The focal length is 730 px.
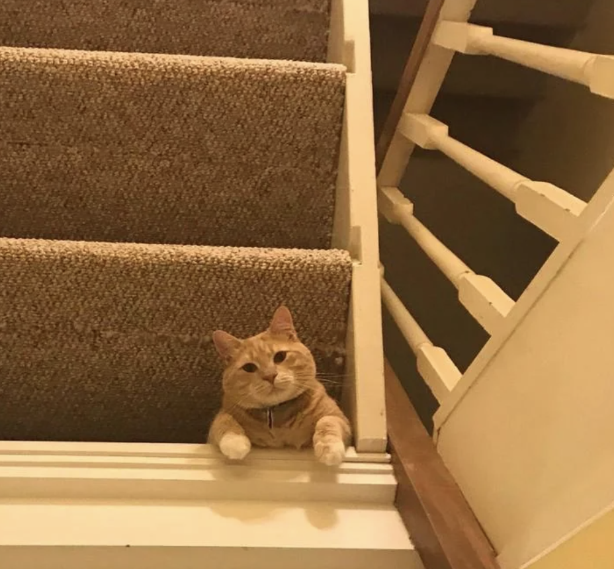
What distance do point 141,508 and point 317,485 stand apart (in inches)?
8.8

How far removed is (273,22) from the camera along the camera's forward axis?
4.41ft

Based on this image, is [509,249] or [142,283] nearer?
[142,283]

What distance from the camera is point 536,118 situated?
1791mm

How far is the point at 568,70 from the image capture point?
2.94ft

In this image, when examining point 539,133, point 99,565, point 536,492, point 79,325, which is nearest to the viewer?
point 536,492

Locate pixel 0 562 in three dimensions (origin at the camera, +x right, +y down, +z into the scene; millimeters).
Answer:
(-363, 328, 869)

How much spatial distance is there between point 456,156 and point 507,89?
709mm

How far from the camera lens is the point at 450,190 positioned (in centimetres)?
205

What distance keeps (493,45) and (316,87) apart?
281 mm

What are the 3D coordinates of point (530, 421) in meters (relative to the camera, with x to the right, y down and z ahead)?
(0.23, 0.14, 0.77)

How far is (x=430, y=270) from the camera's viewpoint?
7.05 feet

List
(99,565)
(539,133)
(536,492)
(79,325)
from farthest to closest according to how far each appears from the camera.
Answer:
1. (539,133)
2. (79,325)
3. (99,565)
4. (536,492)

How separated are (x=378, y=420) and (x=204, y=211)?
447 mm

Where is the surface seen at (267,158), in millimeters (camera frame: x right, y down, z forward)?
(-64, -204, 1188)

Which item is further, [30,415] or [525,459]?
[30,415]

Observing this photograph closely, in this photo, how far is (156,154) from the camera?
116 centimetres

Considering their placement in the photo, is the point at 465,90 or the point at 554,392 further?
the point at 465,90

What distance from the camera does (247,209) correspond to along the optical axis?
3.97 ft

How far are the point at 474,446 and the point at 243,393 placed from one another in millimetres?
320

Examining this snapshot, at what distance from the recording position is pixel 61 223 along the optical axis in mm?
1172

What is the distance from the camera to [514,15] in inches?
63.1

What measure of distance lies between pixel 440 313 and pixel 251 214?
42.6 inches
